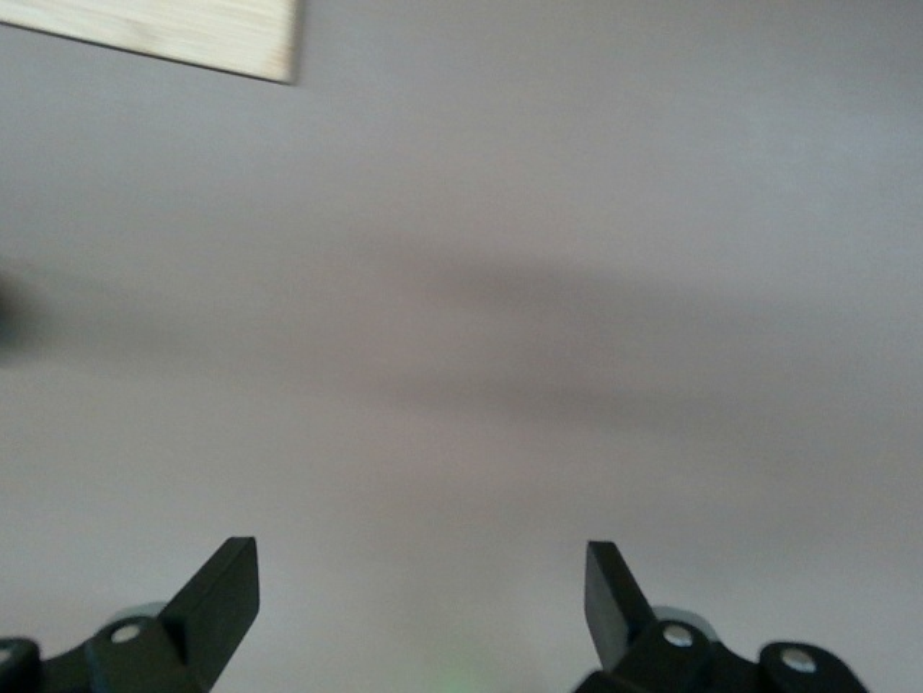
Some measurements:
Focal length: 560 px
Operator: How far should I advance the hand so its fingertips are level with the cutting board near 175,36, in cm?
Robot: Roughly 25.2 centimeters.
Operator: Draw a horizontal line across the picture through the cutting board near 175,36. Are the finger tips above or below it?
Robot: In the picture, the finger tips are below the cutting board near 175,36.
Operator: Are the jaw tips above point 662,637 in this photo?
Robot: Yes.
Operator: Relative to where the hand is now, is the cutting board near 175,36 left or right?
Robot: Left, as far as I can tell.
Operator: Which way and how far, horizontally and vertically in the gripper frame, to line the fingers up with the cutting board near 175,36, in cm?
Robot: It's 18.8 centimeters to the left and 24.9 centimeters up.
